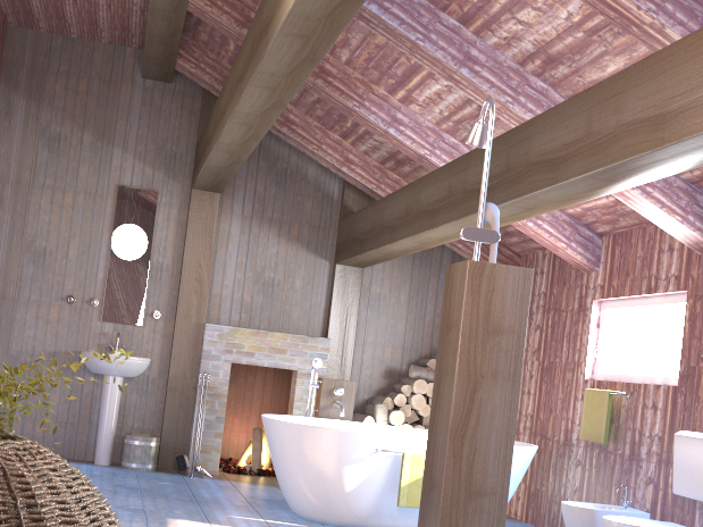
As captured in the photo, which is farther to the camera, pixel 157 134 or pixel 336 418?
pixel 157 134

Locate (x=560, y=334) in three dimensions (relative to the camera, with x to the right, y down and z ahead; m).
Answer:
(1.62, 0.55, 7.83)

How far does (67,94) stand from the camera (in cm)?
877

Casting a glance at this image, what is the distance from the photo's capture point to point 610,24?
4818 mm

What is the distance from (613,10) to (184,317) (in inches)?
212

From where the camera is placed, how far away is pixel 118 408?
847 centimetres

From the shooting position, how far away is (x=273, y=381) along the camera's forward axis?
10180 mm

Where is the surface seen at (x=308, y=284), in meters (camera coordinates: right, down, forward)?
(-0.39, 0.19, 9.15)

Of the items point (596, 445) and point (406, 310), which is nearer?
point (596, 445)

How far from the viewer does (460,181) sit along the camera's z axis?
19.8 feet

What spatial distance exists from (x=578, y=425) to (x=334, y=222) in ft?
10.1

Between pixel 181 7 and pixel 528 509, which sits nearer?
pixel 181 7

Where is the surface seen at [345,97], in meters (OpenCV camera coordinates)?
(-0.04, -1.14, 7.03)

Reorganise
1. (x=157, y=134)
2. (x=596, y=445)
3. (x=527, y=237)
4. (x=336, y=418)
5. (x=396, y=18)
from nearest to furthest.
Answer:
(x=396, y=18) < (x=596, y=445) < (x=336, y=418) < (x=527, y=237) < (x=157, y=134)

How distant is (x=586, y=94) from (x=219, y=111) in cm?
310

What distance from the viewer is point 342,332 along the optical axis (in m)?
9.10

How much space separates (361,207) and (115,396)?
2.77 metres

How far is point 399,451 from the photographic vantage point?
638 cm

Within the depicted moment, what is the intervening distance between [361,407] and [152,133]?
10.1 feet

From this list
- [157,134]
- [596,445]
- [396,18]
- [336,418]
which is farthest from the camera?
[157,134]

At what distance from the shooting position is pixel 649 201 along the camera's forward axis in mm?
5777

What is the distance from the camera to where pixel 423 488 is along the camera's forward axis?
12.7 ft

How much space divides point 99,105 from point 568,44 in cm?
491
